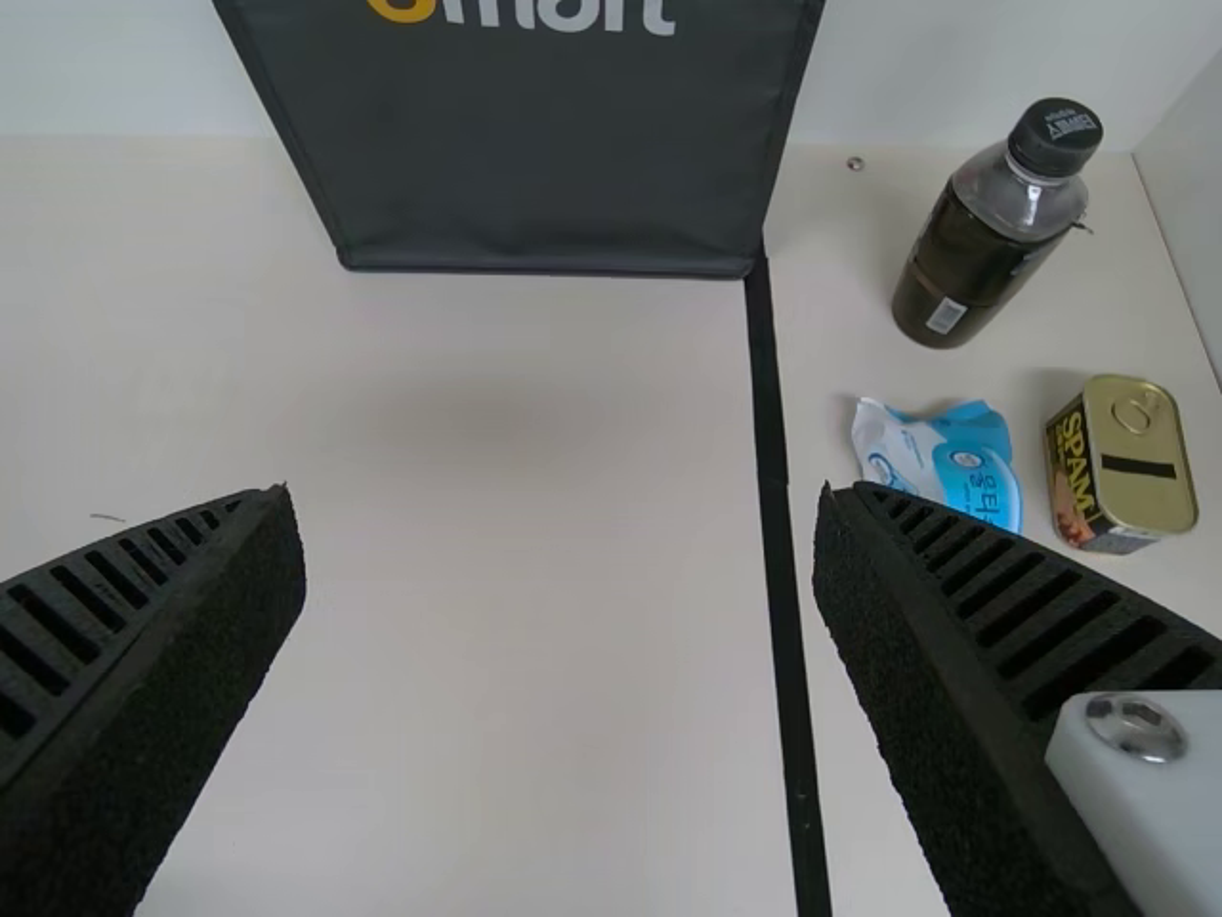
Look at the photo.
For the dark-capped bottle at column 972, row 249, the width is 2.9 inches.
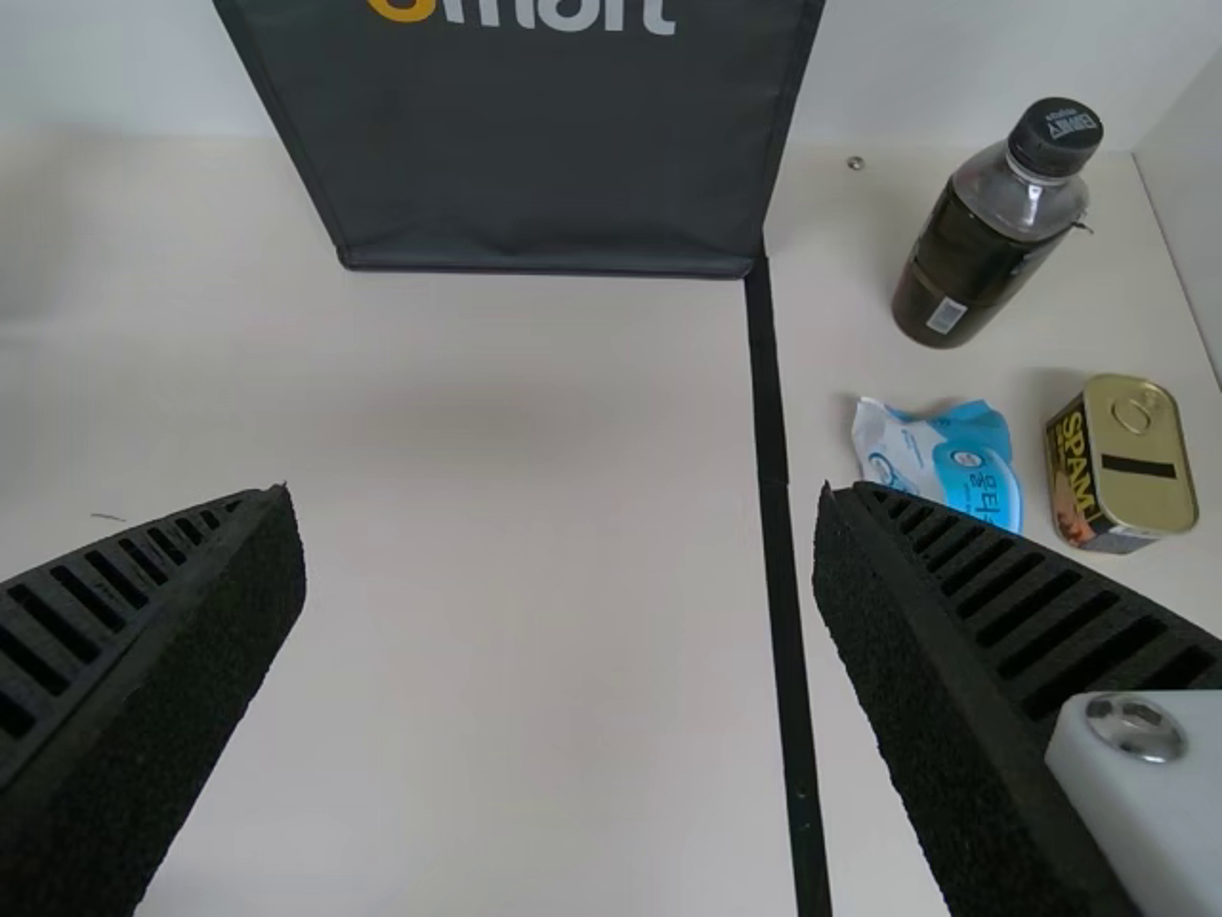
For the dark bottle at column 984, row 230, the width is 2.8 inches.
